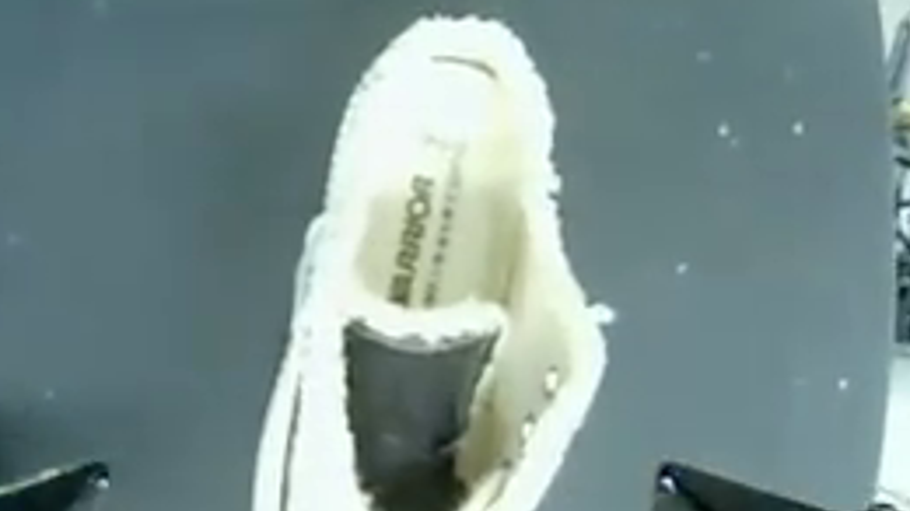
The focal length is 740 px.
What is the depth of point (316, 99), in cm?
29.4
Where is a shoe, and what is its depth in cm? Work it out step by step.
Pixel: (442, 362)
Opposite edges: (291, 337), (588, 402)
Span in pixels = √((588 - 291)² + (402 - 337)²) = 304 px
True span ≈ 8.5 cm
Distance = focal length · true span / span in pixels = 740 · 8.5 / 304 = 20.7 cm
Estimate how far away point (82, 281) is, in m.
0.286
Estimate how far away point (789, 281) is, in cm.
30.3
